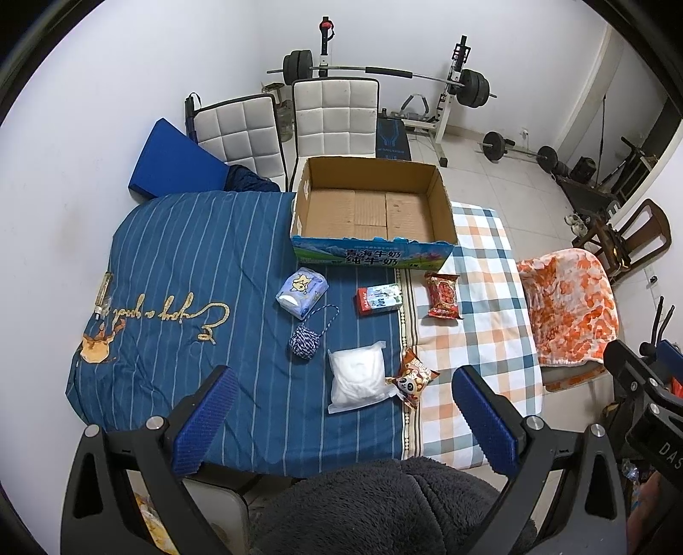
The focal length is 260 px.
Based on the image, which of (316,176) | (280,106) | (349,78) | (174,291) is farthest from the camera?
(280,106)

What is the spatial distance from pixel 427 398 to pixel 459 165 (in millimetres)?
2025

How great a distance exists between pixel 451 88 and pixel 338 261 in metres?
1.859

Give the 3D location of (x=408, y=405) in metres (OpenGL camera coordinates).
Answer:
(0.117, -0.210, -0.432)

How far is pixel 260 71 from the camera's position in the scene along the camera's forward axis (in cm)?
138.2

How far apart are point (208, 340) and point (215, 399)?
1.515ft

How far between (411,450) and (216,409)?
1.446 feet

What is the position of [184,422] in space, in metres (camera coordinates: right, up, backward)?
(-0.055, -0.046, -0.070)

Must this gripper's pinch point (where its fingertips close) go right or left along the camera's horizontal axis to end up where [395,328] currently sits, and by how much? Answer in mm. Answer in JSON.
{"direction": "right", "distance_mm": 106}

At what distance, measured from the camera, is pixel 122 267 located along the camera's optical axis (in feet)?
1.703

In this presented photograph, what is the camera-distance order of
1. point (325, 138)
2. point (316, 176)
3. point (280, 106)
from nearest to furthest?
1. point (316, 176)
2. point (325, 138)
3. point (280, 106)

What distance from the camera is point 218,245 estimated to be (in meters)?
0.584

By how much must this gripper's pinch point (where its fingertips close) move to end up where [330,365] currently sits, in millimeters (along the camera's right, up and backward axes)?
(-23, -102, -328)

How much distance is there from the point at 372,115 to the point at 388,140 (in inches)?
27.51

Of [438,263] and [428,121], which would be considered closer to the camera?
[438,263]

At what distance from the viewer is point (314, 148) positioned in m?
1.158

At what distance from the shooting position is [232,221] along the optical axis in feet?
2.022

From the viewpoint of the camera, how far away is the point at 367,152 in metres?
1.187

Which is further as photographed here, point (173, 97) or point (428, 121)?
point (428, 121)

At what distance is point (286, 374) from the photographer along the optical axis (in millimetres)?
471

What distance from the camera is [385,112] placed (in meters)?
1.832

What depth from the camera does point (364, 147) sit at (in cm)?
116.0

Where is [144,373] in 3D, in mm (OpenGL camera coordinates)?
(-446, -188, -437)

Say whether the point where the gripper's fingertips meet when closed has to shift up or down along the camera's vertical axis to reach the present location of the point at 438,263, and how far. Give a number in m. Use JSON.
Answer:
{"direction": "up", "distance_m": 0.092}

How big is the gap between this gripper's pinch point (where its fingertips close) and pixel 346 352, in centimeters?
33.5

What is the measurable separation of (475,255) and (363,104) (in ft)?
2.862

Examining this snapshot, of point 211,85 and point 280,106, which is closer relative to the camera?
point 211,85
